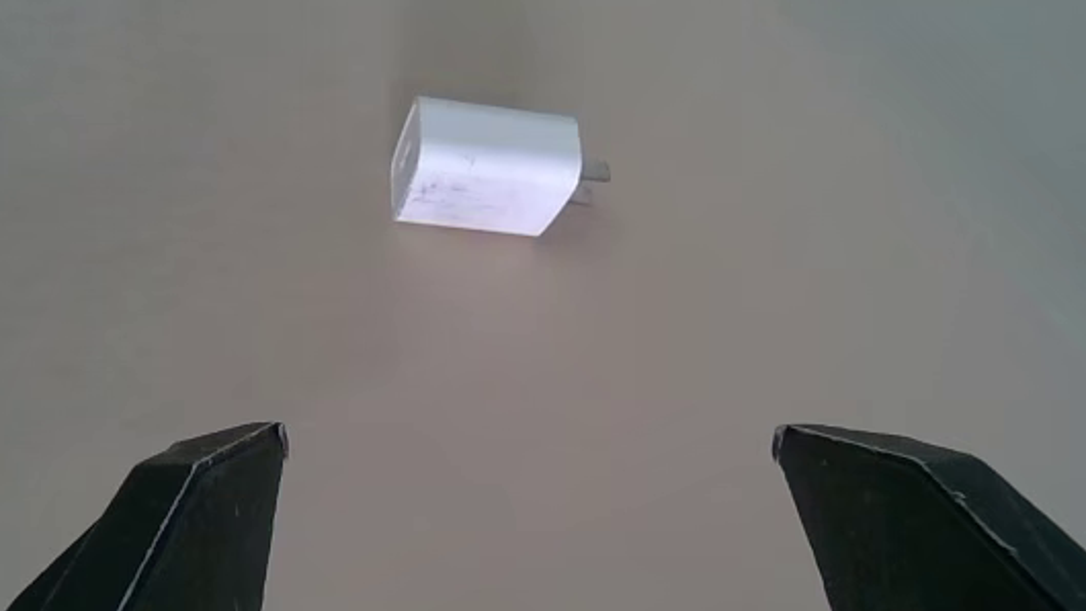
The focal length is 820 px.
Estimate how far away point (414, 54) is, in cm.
27.0
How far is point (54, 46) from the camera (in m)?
0.228
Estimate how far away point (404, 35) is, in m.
0.272
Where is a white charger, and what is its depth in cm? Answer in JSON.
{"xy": [476, 167], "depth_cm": 22.4}
